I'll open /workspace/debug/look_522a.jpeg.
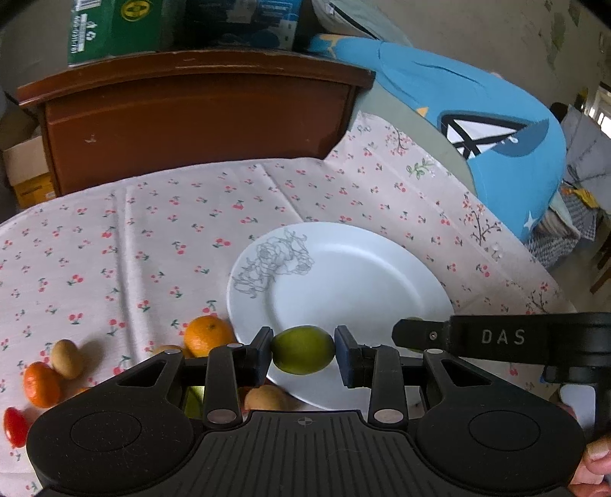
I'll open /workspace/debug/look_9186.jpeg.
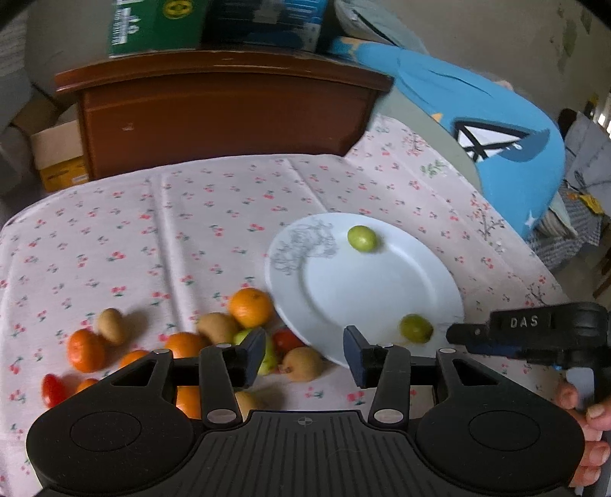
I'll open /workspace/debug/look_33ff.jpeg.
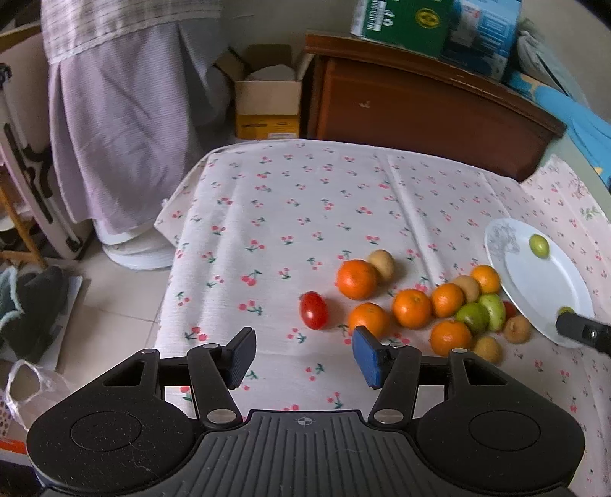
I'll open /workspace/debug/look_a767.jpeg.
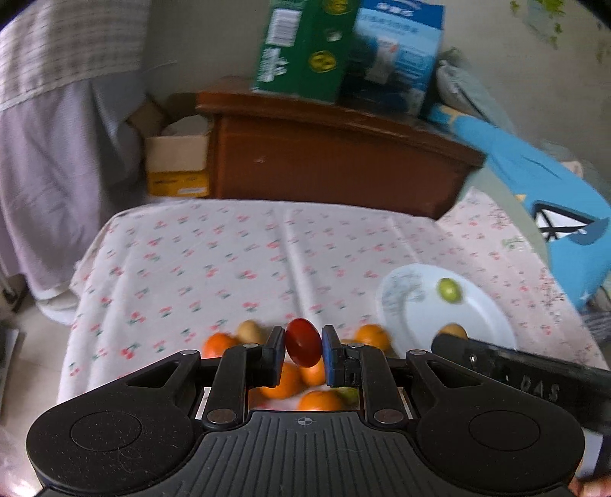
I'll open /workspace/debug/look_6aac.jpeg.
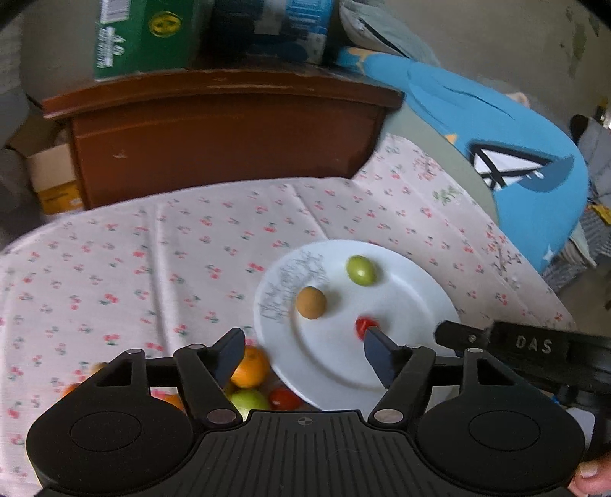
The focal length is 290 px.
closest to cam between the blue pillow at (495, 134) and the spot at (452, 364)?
The spot at (452, 364)
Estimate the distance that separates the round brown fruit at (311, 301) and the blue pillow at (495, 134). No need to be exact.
About 29 centimeters
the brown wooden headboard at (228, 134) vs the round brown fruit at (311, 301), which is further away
The brown wooden headboard
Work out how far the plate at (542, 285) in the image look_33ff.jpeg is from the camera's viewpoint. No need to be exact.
About 27 centimeters
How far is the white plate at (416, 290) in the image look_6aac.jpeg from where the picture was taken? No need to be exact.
About 30 centimeters
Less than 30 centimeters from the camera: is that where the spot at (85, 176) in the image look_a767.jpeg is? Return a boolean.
False
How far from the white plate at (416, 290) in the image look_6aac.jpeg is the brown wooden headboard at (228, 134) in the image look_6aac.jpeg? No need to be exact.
About 30 centimeters
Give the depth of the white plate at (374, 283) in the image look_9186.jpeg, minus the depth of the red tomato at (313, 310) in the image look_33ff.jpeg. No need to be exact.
8 centimeters
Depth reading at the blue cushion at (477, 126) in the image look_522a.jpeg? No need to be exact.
About 25 centimeters
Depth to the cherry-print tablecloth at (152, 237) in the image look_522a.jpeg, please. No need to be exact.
About 26 centimeters
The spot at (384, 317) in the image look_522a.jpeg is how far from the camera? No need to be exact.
About 24 centimeters
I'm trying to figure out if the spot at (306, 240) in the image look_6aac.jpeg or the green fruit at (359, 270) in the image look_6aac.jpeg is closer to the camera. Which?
The green fruit at (359, 270) in the image look_6aac.jpeg
